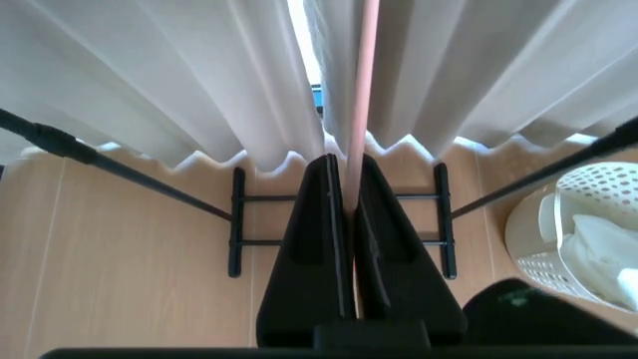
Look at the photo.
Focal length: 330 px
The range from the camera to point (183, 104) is 836 mm.
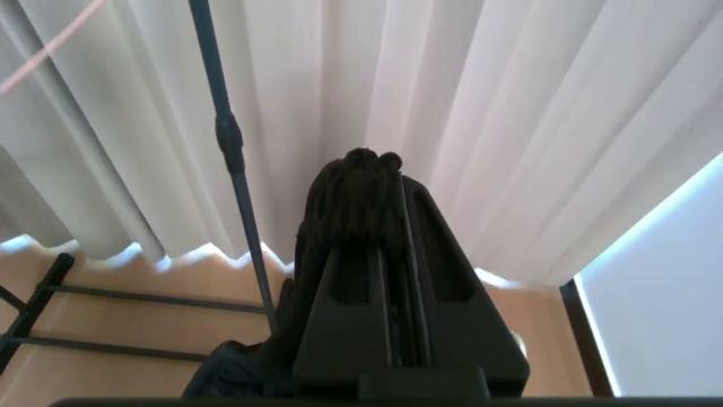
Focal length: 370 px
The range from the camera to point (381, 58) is 683 mm.
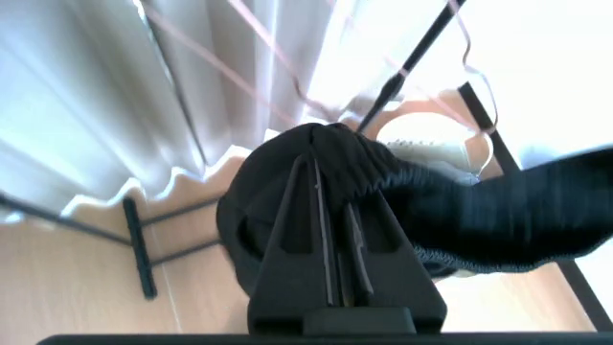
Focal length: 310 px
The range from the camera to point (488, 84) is 1560 mm.
